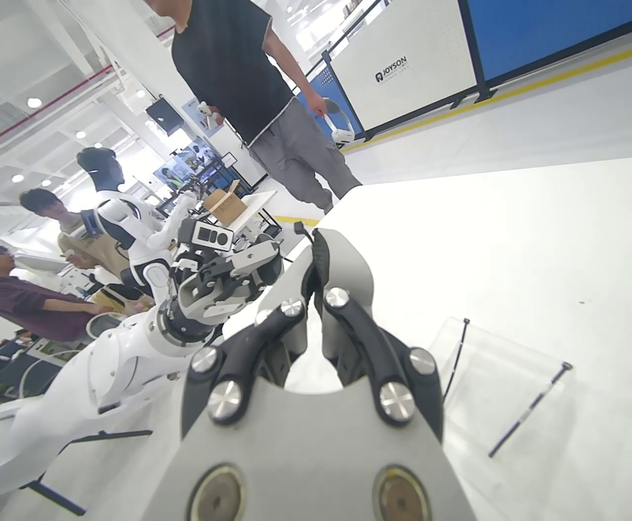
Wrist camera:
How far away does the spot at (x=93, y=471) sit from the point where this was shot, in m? about 1.740 m
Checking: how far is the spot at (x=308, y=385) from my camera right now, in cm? about 32.8 cm
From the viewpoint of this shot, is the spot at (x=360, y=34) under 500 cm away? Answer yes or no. yes
